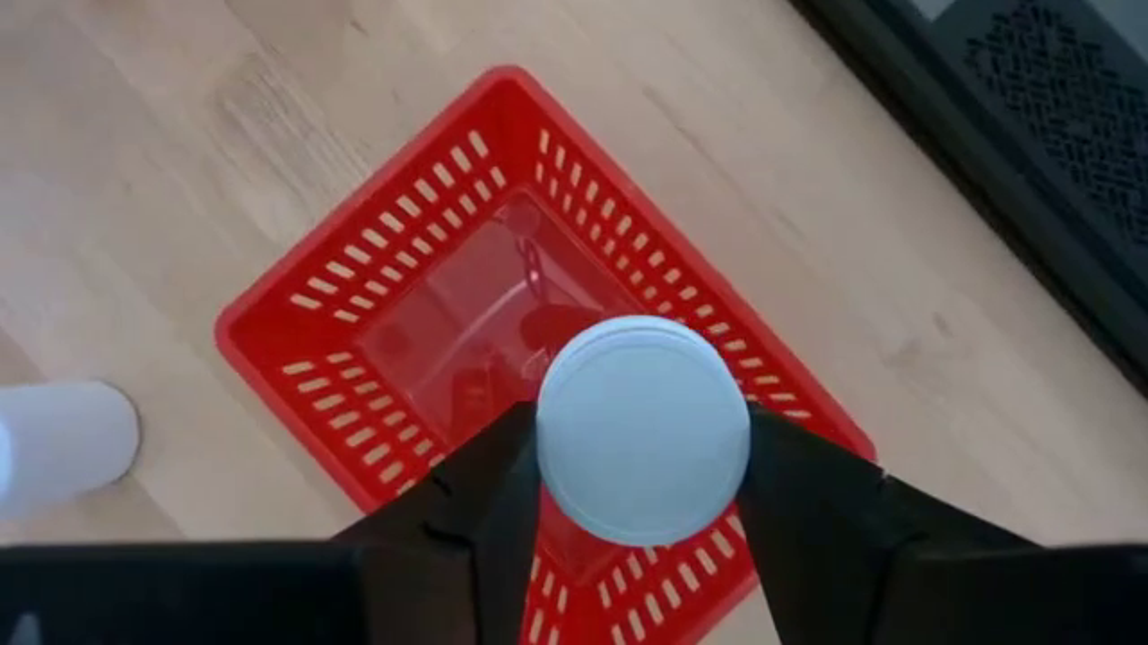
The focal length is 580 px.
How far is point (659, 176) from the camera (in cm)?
21.5
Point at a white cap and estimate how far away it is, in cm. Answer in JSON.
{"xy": [643, 414], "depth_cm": 9.6}
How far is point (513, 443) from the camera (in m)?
0.084
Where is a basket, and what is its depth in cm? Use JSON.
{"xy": [499, 242], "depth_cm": 21.1}
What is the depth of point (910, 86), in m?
0.201
